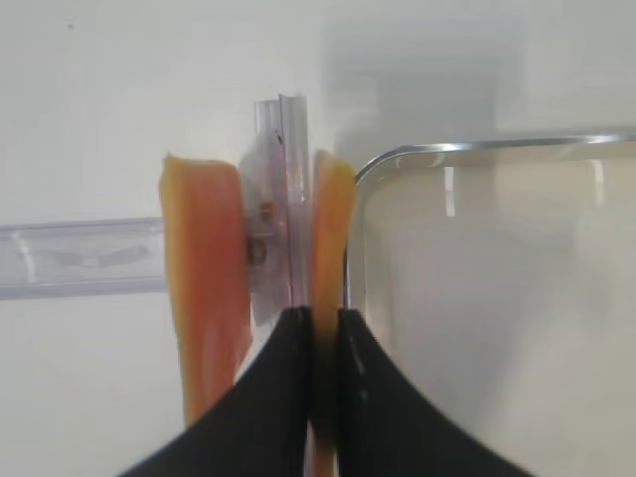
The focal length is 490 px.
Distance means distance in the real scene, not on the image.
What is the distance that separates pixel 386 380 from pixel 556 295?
0.578ft

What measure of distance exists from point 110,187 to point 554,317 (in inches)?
8.47

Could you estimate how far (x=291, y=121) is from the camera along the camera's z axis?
215 millimetres

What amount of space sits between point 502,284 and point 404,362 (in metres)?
0.059

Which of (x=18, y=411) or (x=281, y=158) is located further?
(x=18, y=411)

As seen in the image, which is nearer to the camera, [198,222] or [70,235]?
[198,222]

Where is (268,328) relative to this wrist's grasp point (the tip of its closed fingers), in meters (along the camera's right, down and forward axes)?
(-0.025, 0.026, 0.113)

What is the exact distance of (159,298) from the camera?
0.234 m

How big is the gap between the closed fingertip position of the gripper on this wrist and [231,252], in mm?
72

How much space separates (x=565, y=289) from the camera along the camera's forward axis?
0.750 ft

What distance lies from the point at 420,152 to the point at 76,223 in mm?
161

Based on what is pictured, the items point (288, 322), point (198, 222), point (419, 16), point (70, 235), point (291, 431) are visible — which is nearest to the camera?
point (291, 431)

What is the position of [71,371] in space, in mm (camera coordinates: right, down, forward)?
(-122, 76, 242)

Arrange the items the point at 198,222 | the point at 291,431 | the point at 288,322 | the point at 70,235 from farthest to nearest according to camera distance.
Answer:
the point at 70,235, the point at 198,222, the point at 288,322, the point at 291,431

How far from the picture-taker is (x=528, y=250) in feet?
0.742

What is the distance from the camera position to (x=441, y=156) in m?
0.208

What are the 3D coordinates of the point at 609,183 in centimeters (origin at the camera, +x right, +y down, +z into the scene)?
(13.0, -1.5, 21.9)

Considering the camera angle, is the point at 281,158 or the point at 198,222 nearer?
the point at 198,222

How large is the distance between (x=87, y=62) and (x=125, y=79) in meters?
0.018

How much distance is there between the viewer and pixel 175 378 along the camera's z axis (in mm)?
241

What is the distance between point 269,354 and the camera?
9.3 centimetres

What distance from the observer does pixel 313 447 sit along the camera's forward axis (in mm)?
107

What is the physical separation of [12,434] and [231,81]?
20.9 cm

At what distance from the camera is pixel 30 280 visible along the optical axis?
23.5cm

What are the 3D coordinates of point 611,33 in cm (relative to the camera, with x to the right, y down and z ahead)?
(12.2, -7.6, 20.4)

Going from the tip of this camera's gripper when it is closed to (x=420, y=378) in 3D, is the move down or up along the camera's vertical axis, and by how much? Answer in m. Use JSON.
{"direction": "down", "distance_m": 0.051}

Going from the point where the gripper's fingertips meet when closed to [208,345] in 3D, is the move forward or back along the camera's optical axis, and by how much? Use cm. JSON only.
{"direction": "forward", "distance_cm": 2.6}
